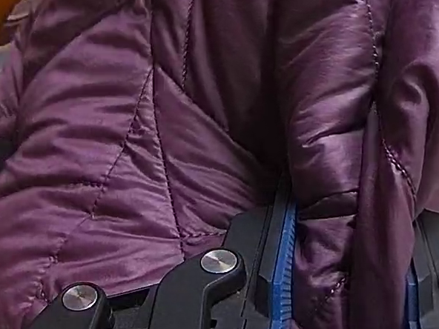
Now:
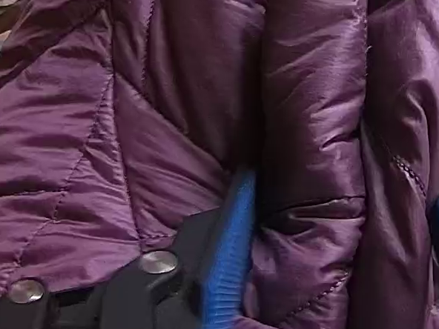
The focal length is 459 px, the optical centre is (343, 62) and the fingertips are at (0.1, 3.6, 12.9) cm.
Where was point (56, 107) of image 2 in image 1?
[95, 99]
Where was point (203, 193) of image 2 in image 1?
[243, 191]
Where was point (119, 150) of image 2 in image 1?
[159, 145]
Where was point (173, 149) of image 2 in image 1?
[213, 145]
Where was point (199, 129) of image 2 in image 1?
[239, 125]
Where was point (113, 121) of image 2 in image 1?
[153, 115]
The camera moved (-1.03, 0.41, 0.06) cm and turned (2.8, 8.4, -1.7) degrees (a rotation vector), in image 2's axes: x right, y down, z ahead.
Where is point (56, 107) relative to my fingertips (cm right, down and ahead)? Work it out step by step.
Same point in image 1: (95, 99)
Lens distortion: too large to triangulate
Estimated depth ≈ 12.5 cm
Right of the camera ≈ -9.1 cm
Down from the camera ≈ 1.4 cm
From the fingertips = (right, down, depth) - fingertips = (-9.1, 1.4, 12.5) - (0.1, 3.6, 12.9) = (-9.2, -2.2, -0.4) cm
If I closed now, would that point be between the fingertips? no
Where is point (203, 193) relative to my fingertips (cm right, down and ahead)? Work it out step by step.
Same point in image 1: (243, 191)
Lens distortion: noticeable, but triangulation still works here
With the camera's turn undone = (243, 191) rotated by (-2.8, -8.4, 1.7) degrees = (163, 218)
Shift in x = 163 - 203 = -40 px
Pixels from centre = 163 - 343 = -180 px
Depth = (focal length · move right - pixels from centre · move ahead) / shift = (459 · (-1.03) - (-180) · 0.06) / (-40) = (-472.77 - (-10.8)) / (-40) = -461.97 / (-40) = 11.5 cm
Right of the camera ≈ -3.8 cm
Down from the camera ≈ 3.5 cm
From the fingertips = (right, down, depth) - fingertips = (-3.8, 3.5, 11.5) - (0.1, 3.6, 12.9) = (-3.9, -0.1, -1.4) cm
If I closed now, would that point be between the fingertips? maybe
